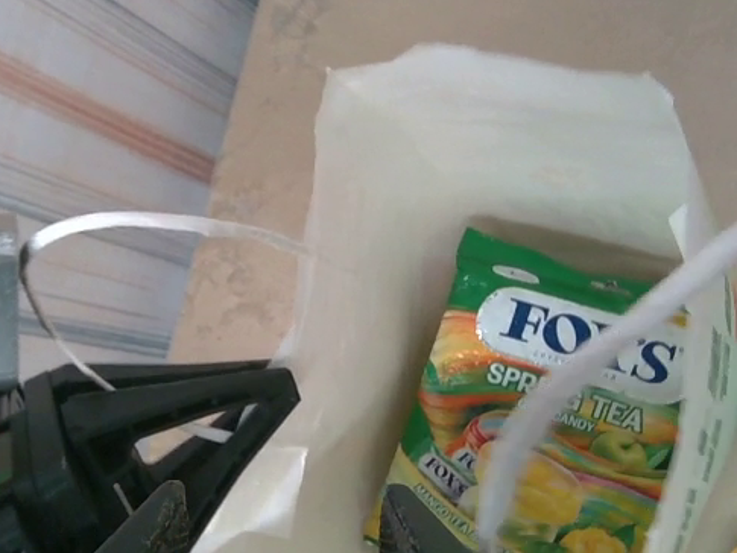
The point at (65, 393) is 32 cm above the table.
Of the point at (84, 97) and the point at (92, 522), the point at (84, 97) is lower.
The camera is 42 cm above the table.
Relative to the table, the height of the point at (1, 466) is 34 cm.
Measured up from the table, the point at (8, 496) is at 34 cm.
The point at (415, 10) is 0 cm above the table.
